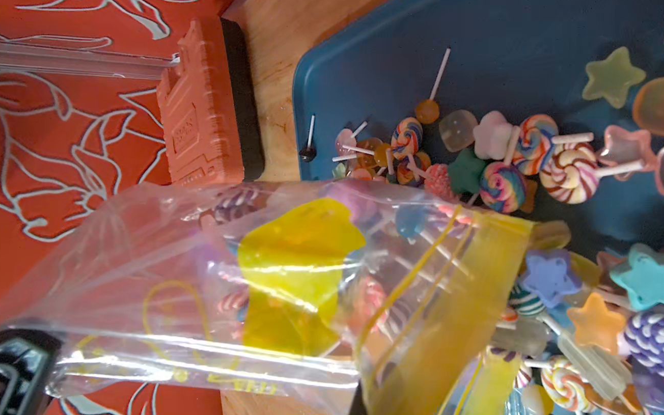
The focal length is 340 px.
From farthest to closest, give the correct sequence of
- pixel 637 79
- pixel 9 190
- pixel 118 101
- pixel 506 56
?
pixel 118 101 > pixel 9 190 > pixel 506 56 > pixel 637 79

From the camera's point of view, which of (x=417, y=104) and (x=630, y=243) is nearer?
(x=630, y=243)

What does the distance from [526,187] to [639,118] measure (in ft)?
0.171

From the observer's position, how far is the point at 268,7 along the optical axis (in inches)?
15.14

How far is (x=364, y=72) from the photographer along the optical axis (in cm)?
26.1

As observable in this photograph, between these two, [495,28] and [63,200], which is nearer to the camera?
[495,28]

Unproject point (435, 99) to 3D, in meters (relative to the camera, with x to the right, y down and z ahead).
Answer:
(0.066, -0.064, 0.207)

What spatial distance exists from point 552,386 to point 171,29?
68.1 centimetres

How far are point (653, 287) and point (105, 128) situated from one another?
835mm

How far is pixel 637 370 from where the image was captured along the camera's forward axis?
0.405ft

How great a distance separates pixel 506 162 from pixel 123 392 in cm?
84.5

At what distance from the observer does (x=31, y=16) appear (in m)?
0.541

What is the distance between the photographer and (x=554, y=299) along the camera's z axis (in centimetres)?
12.4

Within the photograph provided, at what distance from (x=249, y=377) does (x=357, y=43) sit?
0.225 m

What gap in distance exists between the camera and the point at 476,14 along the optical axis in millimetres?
176

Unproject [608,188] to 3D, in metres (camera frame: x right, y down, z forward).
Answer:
(0.120, -0.007, 0.132)

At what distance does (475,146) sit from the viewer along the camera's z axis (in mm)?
174

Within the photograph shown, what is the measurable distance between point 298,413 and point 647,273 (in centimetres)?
45.1

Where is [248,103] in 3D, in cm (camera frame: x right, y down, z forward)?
(-10.0, -12.2, 44.0)

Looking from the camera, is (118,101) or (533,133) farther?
(118,101)

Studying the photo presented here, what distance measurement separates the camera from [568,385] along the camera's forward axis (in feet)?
0.499

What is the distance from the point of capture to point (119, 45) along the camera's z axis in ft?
2.170

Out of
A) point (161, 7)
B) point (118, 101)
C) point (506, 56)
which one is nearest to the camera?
point (506, 56)
